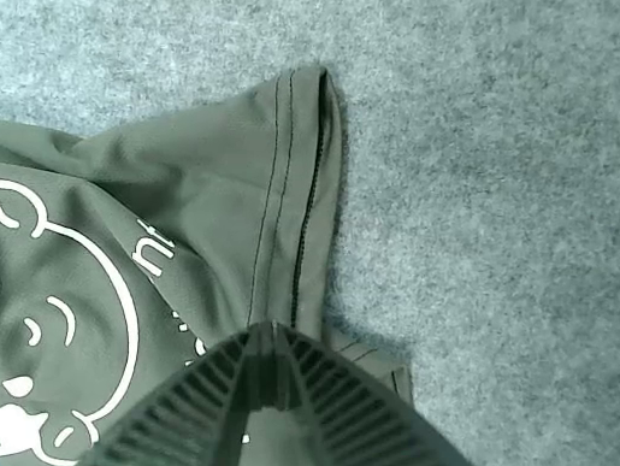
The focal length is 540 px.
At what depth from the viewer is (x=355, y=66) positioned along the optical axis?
0.767 ft

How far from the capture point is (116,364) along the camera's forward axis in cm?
21.3

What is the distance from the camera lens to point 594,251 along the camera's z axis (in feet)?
0.772

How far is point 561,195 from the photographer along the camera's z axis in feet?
0.769

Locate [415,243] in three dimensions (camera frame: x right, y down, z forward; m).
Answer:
(0.046, 0.005, 0.238)

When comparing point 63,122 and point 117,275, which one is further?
point 63,122

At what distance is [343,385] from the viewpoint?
0.106 m

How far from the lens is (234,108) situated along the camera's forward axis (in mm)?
226

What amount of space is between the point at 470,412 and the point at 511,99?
0.138 meters

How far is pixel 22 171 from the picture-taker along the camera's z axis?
0.671 ft

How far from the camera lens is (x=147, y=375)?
21.4 centimetres

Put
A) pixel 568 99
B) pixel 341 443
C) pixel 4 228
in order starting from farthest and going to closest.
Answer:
pixel 568 99
pixel 4 228
pixel 341 443

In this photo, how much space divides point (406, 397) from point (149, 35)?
195 millimetres

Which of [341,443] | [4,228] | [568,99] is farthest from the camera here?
[568,99]

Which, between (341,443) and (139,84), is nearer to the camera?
(341,443)

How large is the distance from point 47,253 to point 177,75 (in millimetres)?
93

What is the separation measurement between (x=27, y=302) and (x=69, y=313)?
0.051 feet

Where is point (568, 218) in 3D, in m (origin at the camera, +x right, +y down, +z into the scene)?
(0.111, -0.006, 0.235)

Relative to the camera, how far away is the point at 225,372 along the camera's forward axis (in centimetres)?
11.2

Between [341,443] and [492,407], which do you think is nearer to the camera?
[341,443]

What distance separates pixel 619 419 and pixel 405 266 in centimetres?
11.7

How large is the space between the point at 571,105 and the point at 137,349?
0.672 feet

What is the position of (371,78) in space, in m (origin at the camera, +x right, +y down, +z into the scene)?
(0.026, -0.066, 0.234)
